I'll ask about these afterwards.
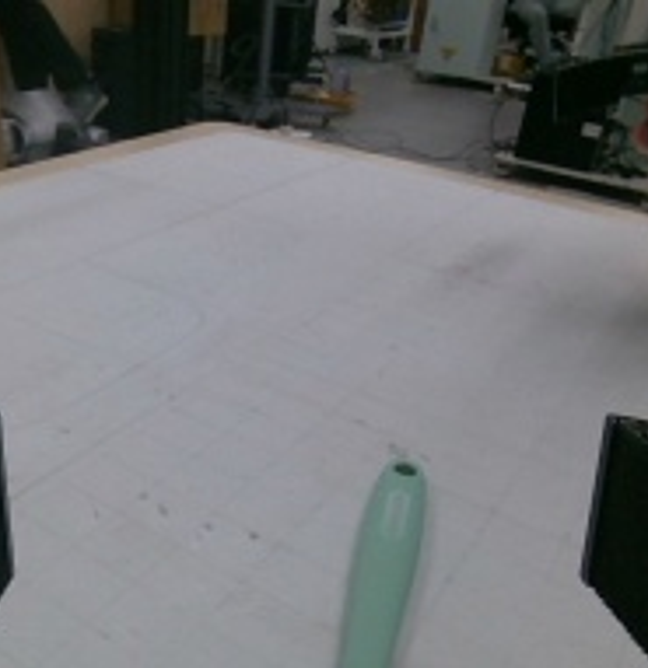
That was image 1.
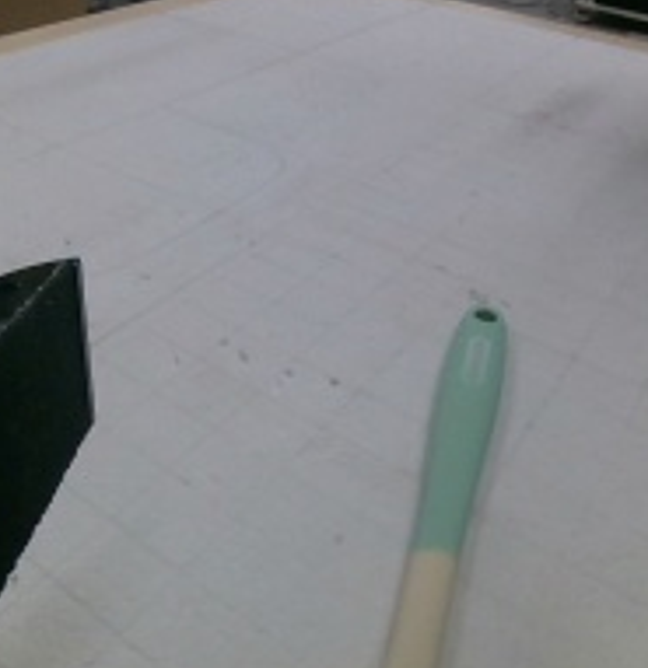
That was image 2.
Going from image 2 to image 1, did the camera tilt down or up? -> up
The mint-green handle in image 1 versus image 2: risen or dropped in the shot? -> dropped
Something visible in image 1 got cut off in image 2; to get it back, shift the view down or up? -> up
